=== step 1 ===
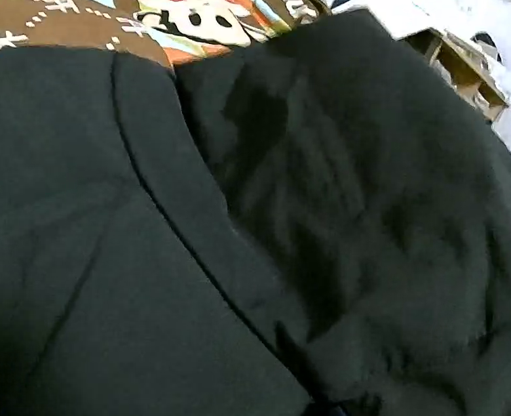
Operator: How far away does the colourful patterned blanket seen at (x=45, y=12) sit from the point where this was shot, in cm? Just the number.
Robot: 24.4
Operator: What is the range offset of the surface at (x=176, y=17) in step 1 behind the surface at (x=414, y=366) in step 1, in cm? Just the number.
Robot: 57.9
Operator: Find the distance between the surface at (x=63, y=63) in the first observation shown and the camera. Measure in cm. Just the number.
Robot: 15.9
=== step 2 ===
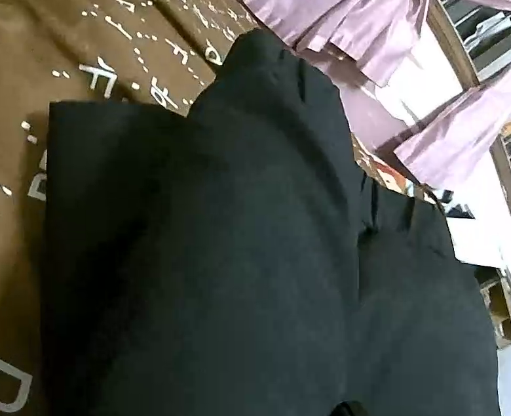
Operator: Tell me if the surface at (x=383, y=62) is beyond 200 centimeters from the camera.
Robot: No.
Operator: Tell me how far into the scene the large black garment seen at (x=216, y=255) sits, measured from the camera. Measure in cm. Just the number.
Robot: 10.9
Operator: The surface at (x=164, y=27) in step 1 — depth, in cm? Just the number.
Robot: 63.3
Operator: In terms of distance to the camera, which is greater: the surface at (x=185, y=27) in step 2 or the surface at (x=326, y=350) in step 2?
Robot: surface at (x=185, y=27) in step 2
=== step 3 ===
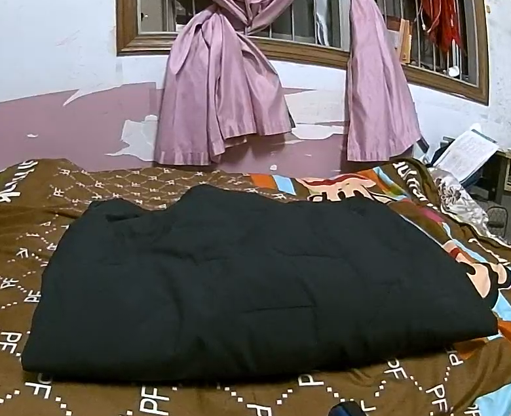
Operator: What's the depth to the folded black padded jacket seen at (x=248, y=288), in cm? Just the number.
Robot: 36.0
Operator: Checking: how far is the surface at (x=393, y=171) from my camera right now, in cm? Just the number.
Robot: 148.8
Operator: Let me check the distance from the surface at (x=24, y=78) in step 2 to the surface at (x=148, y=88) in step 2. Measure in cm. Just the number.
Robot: 8.8
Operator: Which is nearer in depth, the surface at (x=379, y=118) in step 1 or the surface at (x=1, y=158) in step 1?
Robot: surface at (x=1, y=158) in step 1
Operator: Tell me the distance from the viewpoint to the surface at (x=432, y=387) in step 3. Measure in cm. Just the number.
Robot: 39.2
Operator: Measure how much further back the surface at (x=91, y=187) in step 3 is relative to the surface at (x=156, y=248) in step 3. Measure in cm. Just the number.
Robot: 63.1
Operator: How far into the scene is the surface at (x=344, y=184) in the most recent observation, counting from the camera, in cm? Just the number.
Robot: 139.6
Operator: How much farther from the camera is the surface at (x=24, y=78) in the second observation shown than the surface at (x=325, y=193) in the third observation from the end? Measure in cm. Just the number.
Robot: 3.8
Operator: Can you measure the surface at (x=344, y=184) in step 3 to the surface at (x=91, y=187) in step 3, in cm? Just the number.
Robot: 83.8
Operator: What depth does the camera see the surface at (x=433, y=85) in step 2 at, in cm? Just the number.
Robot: 125.0
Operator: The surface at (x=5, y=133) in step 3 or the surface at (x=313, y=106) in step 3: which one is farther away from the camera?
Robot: surface at (x=313, y=106) in step 3
